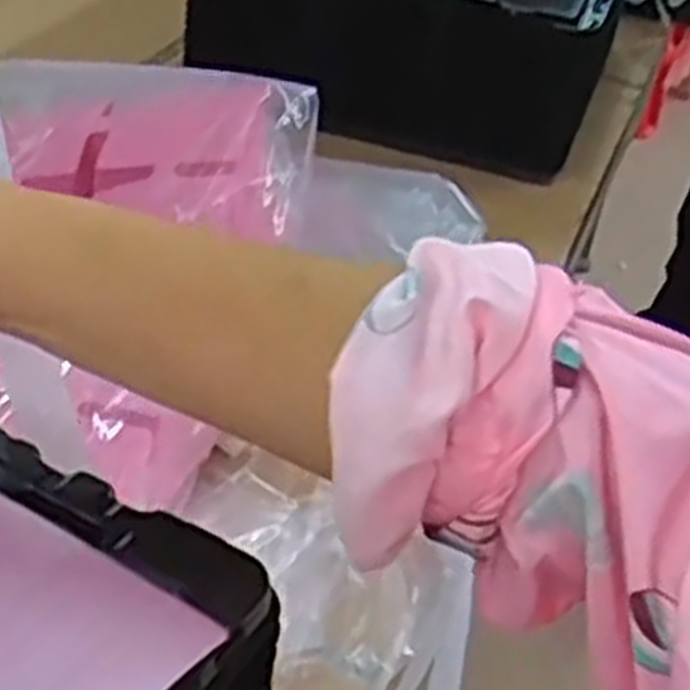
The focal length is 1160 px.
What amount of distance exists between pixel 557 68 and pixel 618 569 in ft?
2.373

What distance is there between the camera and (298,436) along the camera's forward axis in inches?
12.26

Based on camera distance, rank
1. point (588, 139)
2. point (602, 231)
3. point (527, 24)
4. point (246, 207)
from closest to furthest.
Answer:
point (246, 207) → point (527, 24) → point (588, 139) → point (602, 231)

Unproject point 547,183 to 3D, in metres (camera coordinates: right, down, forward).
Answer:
(0.163, -0.131, 0.952)

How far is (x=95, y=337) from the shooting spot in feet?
0.981

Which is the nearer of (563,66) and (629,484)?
(629,484)

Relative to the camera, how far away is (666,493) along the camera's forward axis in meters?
0.280

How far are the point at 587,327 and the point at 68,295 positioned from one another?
0.438ft

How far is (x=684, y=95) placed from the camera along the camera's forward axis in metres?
2.478

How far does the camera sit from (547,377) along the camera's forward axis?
284 millimetres

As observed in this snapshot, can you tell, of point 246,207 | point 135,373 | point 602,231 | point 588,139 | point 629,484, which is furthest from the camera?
point 602,231

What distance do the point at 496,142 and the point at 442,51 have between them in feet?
0.284

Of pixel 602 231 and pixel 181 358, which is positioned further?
pixel 602 231

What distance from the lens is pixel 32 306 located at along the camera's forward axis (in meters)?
0.292

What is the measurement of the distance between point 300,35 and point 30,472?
704mm

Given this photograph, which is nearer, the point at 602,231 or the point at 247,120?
the point at 247,120

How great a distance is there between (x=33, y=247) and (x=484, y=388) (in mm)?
117

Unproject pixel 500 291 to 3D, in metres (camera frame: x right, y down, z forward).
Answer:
(0.038, -0.013, 0.290)

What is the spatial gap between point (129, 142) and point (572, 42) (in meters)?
0.413

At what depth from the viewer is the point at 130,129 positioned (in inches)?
26.19

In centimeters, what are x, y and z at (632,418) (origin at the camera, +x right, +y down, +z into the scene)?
(6.9, 1.8, 28.4)

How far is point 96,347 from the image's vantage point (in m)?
0.302

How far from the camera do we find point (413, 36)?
935 mm
